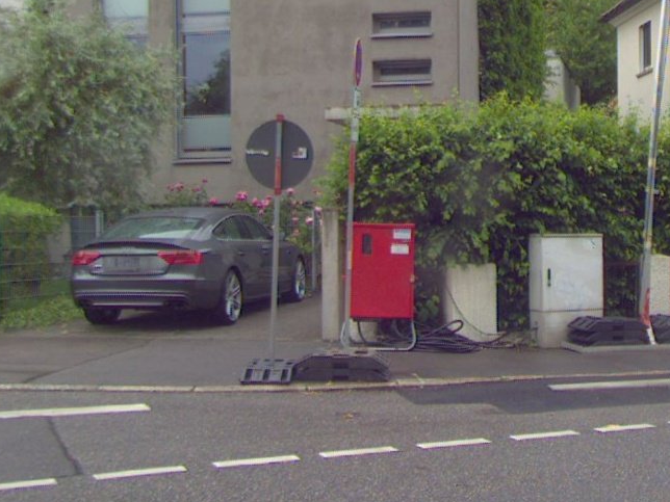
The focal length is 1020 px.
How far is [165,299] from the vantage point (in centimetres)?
1218

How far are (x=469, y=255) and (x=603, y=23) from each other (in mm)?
29995

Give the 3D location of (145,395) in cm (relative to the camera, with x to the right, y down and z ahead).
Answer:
(-145, 108, 830)

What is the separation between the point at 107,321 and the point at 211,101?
1134 cm

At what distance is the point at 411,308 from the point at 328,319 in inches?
36.4

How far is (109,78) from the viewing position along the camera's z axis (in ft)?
51.3

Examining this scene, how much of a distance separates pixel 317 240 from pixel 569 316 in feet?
9.48

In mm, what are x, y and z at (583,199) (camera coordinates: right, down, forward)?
(2899, -585, 11702)

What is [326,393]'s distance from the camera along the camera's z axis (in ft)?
27.9

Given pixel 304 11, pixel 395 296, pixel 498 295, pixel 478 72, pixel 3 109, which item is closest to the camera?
pixel 395 296

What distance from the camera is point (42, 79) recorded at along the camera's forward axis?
598 inches

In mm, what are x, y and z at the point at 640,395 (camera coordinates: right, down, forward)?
(2520, 1156, 8227)

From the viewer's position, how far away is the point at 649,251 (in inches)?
471

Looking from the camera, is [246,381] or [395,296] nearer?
[246,381]

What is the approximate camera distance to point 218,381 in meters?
8.74

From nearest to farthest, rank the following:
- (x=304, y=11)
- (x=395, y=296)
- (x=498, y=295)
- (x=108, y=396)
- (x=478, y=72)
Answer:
(x=108, y=396) < (x=395, y=296) < (x=498, y=295) < (x=304, y=11) < (x=478, y=72)

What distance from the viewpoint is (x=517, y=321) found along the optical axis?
448 inches

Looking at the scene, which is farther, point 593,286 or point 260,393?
point 593,286

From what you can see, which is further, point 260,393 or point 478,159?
point 478,159

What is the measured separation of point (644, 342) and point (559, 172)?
2.09m

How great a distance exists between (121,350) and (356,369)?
2.56 metres

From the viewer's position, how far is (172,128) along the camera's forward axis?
65.2 feet

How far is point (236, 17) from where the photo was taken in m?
19.3
